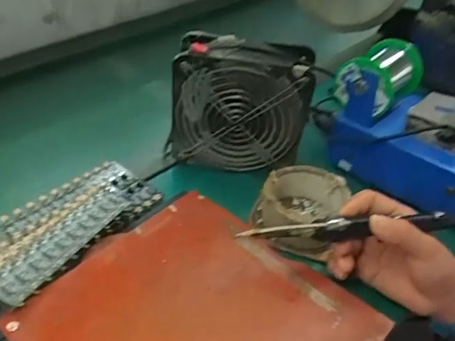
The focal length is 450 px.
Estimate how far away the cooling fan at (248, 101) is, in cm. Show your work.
Edge pixels: (172, 99), (311, 99)
True size ≈ 16.2 cm
Size in pixels = 311 - 172 = 139 px
Distance from the camera = focal length × true size / size in pixels = 450 × 16.2 / 139 = 52.4 cm
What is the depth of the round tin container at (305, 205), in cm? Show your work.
Edge pixels: (315, 166), (282, 250)
True size ≈ 9.7 cm
Size in pixels = √((315 - 282)² + (250 - 166)²) = 90 px
Distance from the camera = focal length × true size / size in pixels = 450 × 9.7 / 90 = 48.5 cm
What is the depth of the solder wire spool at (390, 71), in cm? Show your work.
Edge pixels: (341, 105), (417, 47)
True size ≈ 11.2 cm
Size in pixels = √((417 - 341)² + (105 - 47)²) = 96 px
Distance from the camera = focal length × true size / size in pixels = 450 × 11.2 / 96 = 52.5 cm
